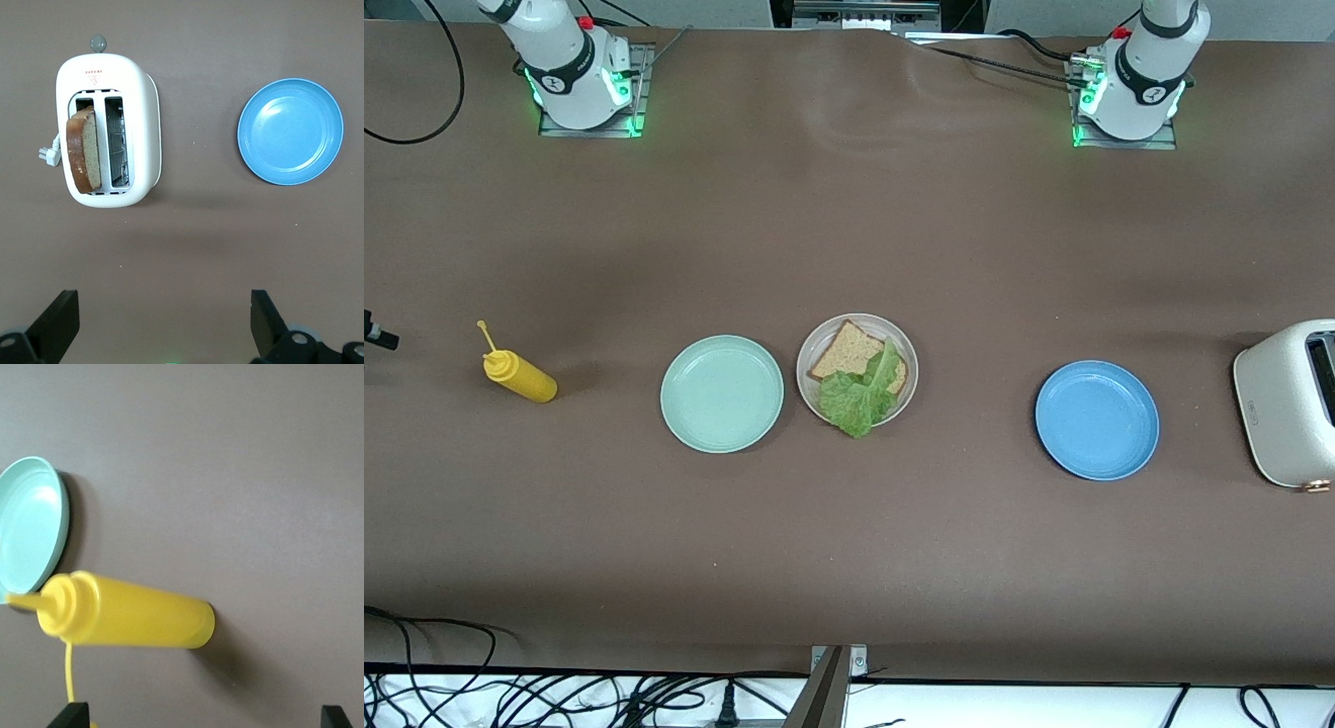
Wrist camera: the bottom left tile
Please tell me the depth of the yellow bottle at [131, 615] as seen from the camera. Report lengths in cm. 27.3 centimeters
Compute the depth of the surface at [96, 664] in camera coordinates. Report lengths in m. 0.437 meters
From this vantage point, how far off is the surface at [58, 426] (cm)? 58.8 centimeters
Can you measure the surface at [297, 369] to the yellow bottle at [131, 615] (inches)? 10.5 inches
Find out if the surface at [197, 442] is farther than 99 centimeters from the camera No
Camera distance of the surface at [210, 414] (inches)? 16.3 inches
